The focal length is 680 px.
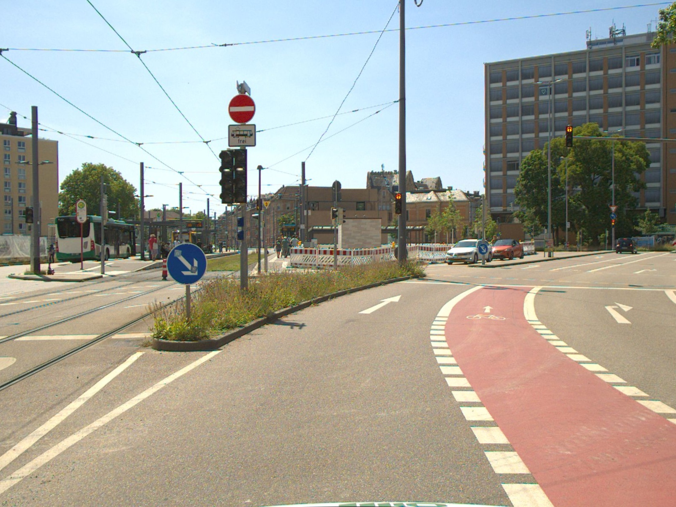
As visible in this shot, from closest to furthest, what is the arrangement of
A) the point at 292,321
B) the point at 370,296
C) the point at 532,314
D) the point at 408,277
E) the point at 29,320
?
the point at 292,321
the point at 29,320
the point at 532,314
the point at 370,296
the point at 408,277

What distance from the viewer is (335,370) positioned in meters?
8.25

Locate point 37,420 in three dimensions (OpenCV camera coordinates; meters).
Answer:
(-2.62, 1.39, 6.03)

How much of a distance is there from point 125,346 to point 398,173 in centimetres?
1885

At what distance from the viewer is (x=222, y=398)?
6.79 m

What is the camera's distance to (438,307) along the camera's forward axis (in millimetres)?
16076

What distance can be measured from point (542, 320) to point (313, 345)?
5764 mm

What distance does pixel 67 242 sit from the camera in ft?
153

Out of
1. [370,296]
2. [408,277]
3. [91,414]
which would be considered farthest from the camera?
[408,277]

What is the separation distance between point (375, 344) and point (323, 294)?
7218 mm

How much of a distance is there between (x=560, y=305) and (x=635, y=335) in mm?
5161

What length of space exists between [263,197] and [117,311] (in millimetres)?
18758

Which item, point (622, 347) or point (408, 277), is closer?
point (622, 347)

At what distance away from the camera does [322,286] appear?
18127mm

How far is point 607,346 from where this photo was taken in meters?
10.4

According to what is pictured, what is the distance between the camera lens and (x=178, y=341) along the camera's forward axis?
9717mm

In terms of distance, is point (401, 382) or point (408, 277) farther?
point (408, 277)

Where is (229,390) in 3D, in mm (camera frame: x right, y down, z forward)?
(-1136, 1363, 7190)

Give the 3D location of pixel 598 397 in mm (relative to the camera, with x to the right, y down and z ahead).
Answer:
(2675, 1411, 6957)

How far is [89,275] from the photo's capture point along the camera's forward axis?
33.4 metres

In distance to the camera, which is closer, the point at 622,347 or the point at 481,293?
the point at 622,347

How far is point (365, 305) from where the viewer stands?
1648cm

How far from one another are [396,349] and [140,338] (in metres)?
4.16
